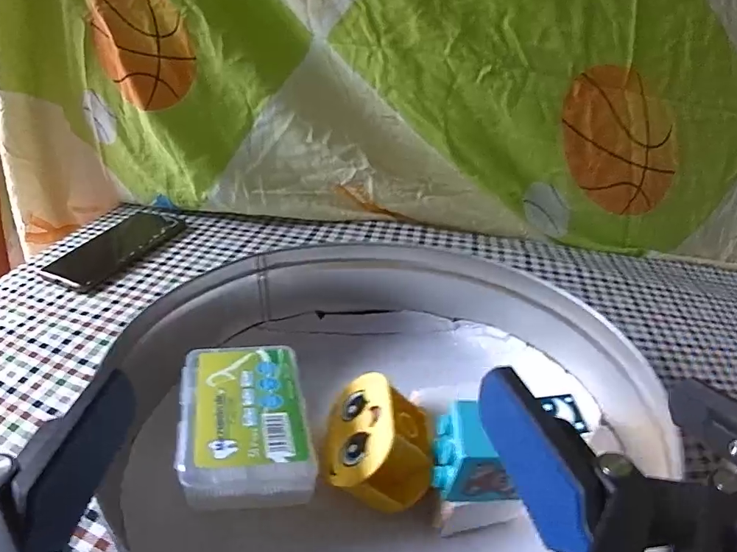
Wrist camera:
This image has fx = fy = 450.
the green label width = 1.7 in.
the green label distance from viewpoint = 6.6 in.
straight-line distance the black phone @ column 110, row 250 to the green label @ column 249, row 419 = 12.3 in.
